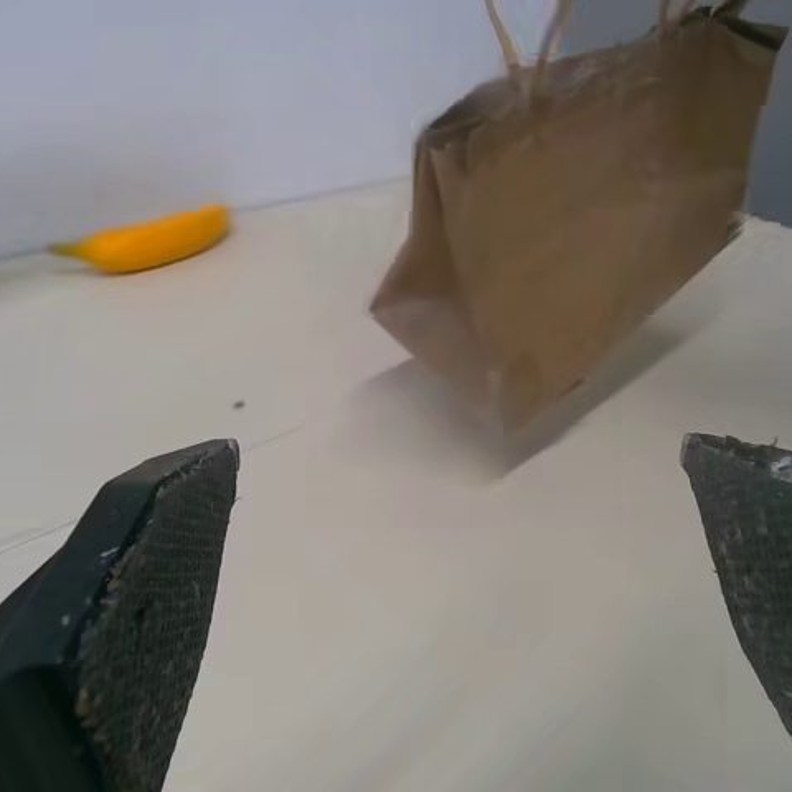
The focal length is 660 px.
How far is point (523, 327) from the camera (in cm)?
28.3
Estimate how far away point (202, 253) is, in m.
0.616
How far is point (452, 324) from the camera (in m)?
0.281
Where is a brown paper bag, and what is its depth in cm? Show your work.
Location: (578, 248)
Edge pixels: (509, 429), (617, 45)
Apparent size = √((617 − 509)² + (429 − 45)²) = 399 px
Real size ≈ 16.9 cm
Depth = focal length × real size ÷ apparent size = 660 × 16.9 ÷ 399 = 28.0 cm
